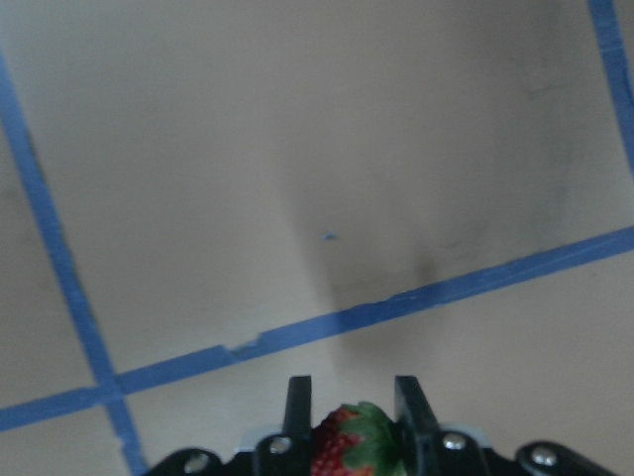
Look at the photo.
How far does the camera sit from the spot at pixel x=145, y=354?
19.8cm
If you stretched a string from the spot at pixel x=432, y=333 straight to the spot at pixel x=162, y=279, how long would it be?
11.7cm
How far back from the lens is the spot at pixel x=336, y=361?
19.8cm
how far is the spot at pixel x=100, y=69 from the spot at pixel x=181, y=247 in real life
7.8cm
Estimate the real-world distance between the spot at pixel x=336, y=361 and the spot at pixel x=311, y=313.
2.3cm
